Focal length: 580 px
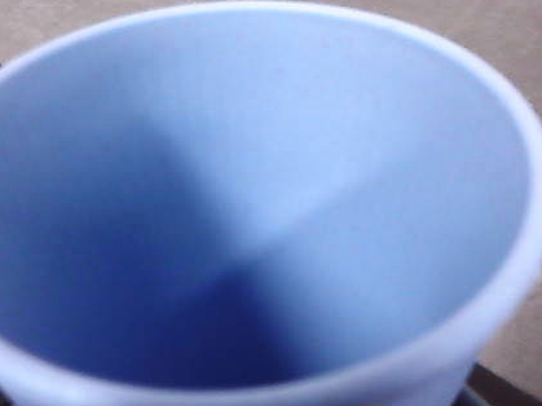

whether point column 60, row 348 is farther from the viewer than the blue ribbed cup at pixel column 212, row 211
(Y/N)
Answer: N
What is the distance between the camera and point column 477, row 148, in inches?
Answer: approx. 3.3 inches
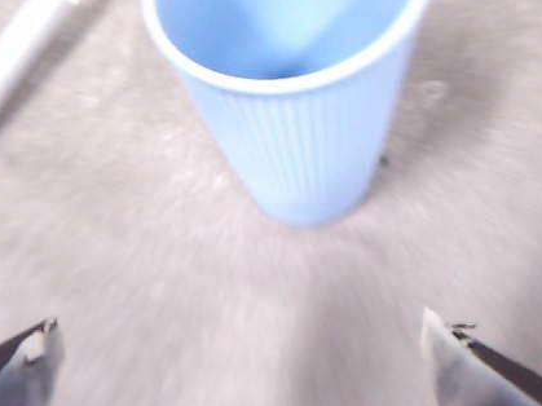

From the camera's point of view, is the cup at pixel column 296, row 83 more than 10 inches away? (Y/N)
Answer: N
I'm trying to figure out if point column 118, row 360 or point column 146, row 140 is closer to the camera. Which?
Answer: point column 118, row 360
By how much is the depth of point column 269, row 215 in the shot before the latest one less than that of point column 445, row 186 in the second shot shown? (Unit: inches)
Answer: 4.9 inches
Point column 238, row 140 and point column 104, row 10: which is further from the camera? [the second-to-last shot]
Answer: point column 104, row 10
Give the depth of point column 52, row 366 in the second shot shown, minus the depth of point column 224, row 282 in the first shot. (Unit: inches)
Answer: -1.1 inches
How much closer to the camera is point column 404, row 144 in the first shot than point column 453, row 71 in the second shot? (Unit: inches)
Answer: 7.0 inches
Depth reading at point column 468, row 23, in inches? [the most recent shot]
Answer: approx. 11.4 inches
